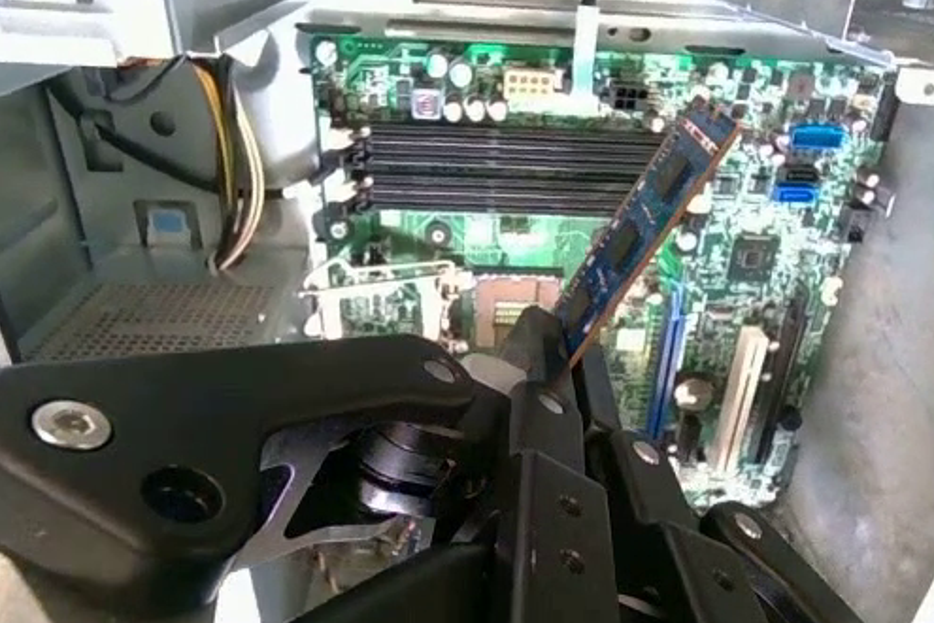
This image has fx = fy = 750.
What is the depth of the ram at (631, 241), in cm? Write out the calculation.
Actual size ≈ 5.0 cm
Endpoints: (564, 342), (712, 121)
Apparent size = √((712 - 564)² + (342 - 121)²) = 266 px
Depth = focal length · actual size / apparent size = 750 · 5.0 / 266 = 14.1 cm
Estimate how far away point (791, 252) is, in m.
0.351
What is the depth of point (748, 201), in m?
0.336
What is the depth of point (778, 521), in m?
0.433
